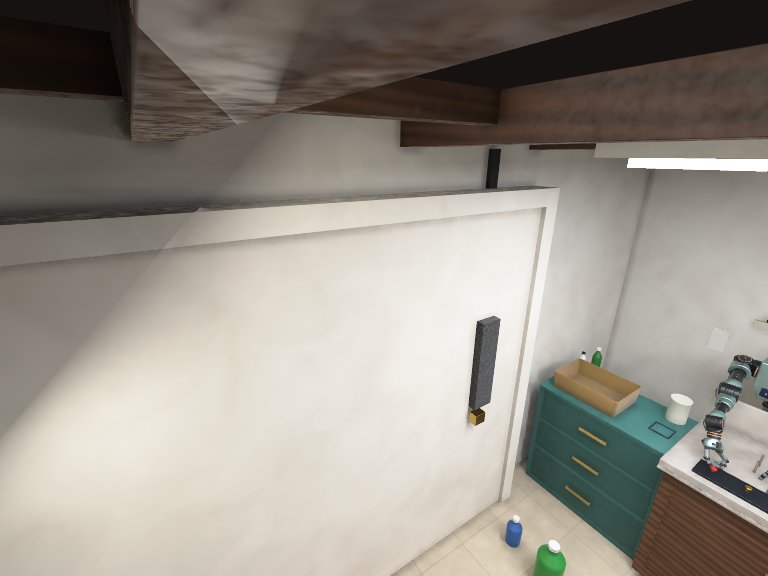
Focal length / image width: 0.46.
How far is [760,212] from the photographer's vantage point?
245.3cm

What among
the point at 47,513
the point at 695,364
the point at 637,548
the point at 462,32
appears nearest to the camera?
the point at 462,32

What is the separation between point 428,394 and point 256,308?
3.591ft

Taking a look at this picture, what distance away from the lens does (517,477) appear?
301.2 centimetres

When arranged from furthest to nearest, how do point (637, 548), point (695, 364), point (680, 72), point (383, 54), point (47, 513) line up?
point (695, 364) > point (637, 548) > point (47, 513) > point (680, 72) > point (383, 54)

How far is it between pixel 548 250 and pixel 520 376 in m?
0.84

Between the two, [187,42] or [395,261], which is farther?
[395,261]

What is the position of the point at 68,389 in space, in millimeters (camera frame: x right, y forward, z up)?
(-929, 1079, -299)

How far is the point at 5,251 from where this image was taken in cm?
89.9

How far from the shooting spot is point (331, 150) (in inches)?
57.41

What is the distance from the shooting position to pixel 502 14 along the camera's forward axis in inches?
4.02

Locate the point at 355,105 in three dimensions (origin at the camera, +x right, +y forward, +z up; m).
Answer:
(-0.070, 0.904, 0.450)

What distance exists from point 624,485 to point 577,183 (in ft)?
6.50

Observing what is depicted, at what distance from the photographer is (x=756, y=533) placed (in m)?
1.77

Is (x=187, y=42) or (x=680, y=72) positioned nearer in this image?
(x=187, y=42)

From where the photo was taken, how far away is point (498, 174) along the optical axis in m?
1.95

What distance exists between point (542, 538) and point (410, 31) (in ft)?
10.53

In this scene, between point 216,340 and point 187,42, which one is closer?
point 187,42

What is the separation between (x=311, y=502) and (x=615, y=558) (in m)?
2.12

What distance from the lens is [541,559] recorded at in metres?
2.18

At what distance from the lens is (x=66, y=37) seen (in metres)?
0.60

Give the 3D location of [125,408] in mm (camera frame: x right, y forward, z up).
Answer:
(-832, 1179, -388)

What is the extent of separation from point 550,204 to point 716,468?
5.401 feet
